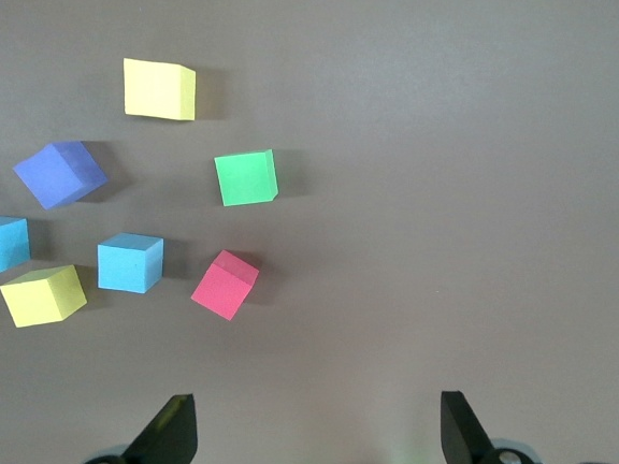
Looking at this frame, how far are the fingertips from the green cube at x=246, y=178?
0.39 m
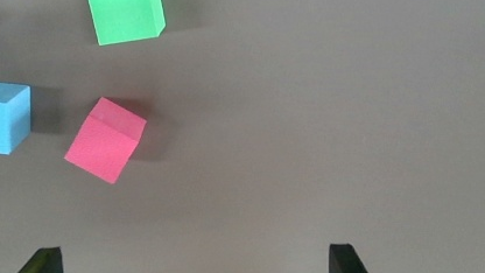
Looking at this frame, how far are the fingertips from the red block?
0.34 m
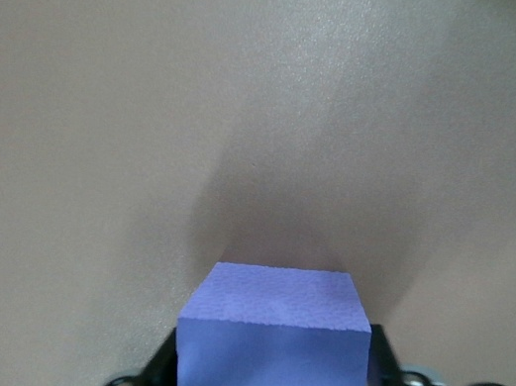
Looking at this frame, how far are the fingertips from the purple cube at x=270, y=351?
0.05 m
